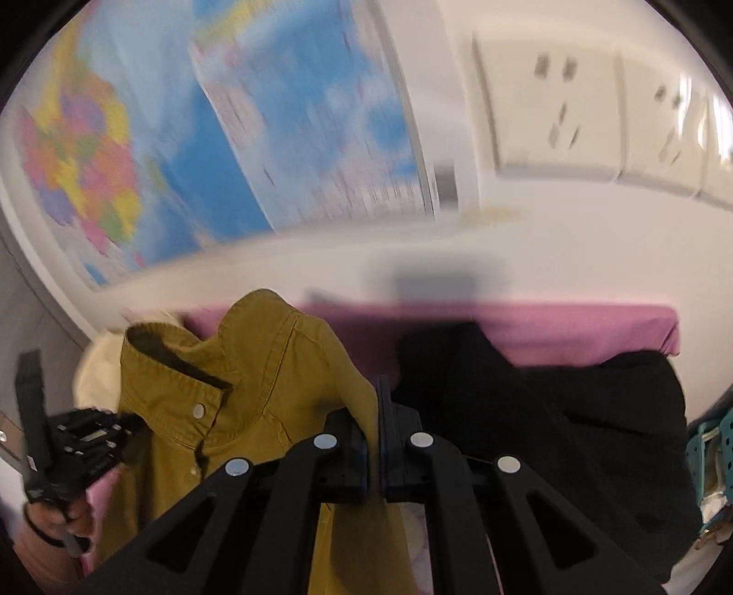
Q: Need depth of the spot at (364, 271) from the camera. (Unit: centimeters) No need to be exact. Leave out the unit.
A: 19
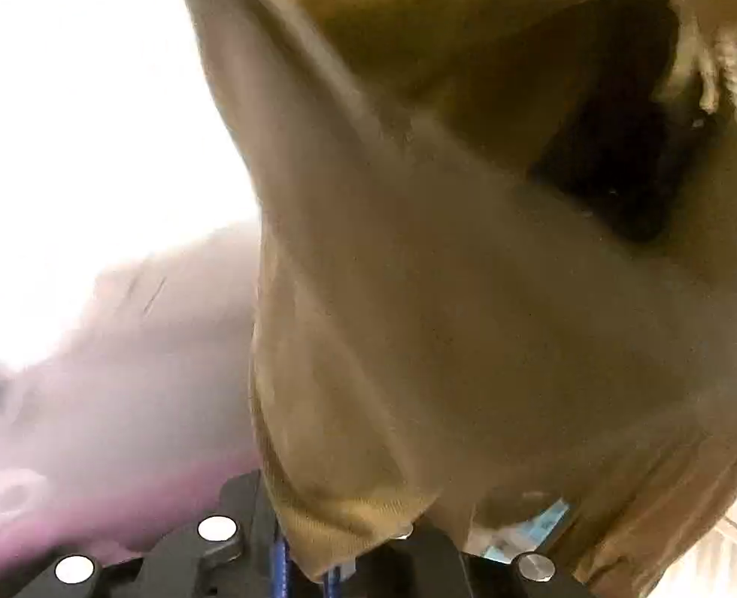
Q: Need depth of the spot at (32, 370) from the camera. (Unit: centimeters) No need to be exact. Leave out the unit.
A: 22
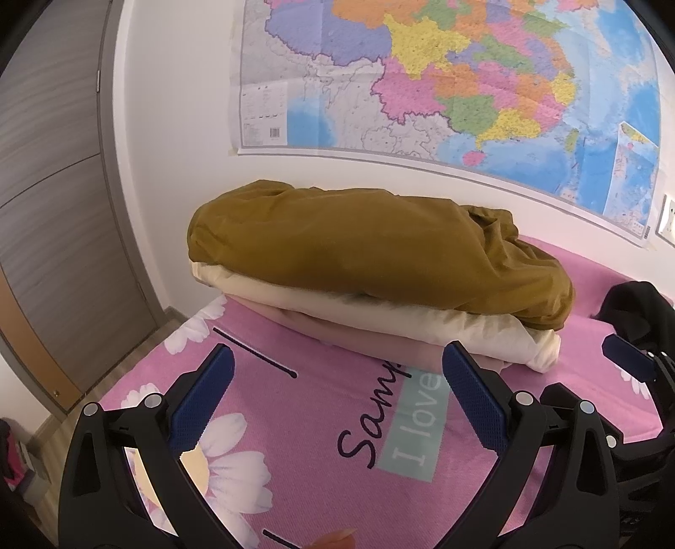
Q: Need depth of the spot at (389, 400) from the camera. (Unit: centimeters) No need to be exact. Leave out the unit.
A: 21
